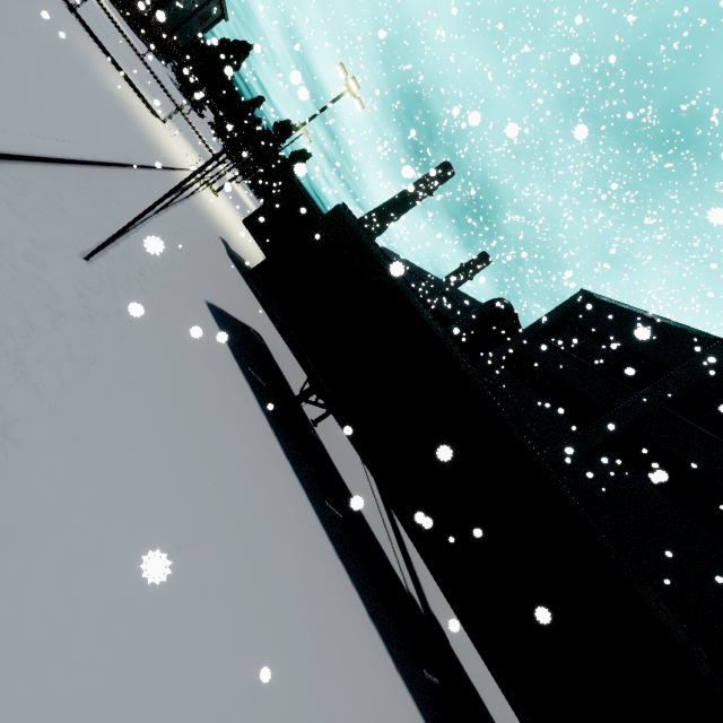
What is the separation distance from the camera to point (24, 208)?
4.79 meters

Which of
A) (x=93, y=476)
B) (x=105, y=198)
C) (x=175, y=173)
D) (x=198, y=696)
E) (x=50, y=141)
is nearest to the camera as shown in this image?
(x=198, y=696)

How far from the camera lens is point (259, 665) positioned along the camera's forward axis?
371 centimetres

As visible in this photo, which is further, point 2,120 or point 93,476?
point 2,120

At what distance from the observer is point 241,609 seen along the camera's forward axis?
3.96 m

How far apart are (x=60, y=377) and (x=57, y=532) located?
161 cm

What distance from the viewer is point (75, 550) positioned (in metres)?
2.86

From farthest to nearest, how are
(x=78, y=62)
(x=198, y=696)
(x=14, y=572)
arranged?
1. (x=78, y=62)
2. (x=198, y=696)
3. (x=14, y=572)

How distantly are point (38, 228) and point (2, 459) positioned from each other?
3.54 m

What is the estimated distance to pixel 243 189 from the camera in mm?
48281

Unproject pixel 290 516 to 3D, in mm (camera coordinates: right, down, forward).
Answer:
(-1198, 2635, 6133)

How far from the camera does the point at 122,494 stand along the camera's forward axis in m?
3.55

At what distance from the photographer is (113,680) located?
2.55 metres

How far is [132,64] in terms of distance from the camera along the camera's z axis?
2648 centimetres

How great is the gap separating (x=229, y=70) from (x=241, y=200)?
34.5 metres

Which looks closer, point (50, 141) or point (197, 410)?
point (197, 410)

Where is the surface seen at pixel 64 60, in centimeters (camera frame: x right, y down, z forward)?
(-900, -914, 1098)

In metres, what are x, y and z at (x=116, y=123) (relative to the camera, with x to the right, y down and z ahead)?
(-7.51, -7.30, 11.09)

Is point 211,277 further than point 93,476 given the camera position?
Yes

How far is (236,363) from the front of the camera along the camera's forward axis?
8297 mm

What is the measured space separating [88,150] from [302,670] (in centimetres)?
999

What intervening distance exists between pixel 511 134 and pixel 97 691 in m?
6.47

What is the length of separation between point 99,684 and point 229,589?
5.19 feet
